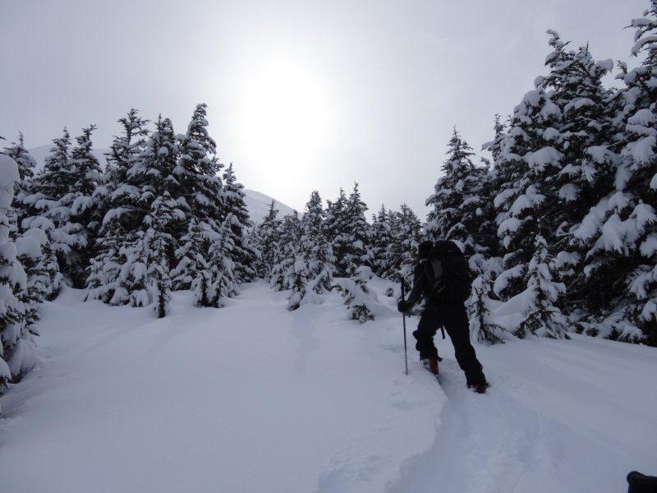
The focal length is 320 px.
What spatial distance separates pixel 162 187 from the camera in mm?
19688

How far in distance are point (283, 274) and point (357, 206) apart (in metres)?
15.7

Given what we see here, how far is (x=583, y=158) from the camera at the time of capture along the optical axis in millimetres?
11055

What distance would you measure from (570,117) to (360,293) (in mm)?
10676

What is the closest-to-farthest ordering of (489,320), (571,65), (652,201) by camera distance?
(489,320) → (652,201) → (571,65)

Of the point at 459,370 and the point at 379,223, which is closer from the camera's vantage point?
the point at 459,370

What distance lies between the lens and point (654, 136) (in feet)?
27.9

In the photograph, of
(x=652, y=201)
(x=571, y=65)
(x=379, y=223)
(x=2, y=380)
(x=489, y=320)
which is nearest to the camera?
(x=2, y=380)

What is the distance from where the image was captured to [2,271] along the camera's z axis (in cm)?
463

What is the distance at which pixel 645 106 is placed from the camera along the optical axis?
393 inches

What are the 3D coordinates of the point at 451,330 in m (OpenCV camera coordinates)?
(2.04, 1.40, 5.29)

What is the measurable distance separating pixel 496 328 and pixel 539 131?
32.6 feet

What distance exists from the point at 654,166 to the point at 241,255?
86.7 ft

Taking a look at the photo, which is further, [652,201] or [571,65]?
[571,65]

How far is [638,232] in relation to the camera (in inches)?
339

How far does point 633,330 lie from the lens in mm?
8594

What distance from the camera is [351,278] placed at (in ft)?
32.3

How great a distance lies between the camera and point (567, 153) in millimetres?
12078

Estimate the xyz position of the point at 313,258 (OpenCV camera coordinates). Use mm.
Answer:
(-820, 643, 17219)

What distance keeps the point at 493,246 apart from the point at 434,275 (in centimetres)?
1537

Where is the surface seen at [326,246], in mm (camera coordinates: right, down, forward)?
(-126, 25, 19641)

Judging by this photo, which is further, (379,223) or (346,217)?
(379,223)

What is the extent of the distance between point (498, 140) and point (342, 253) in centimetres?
1976
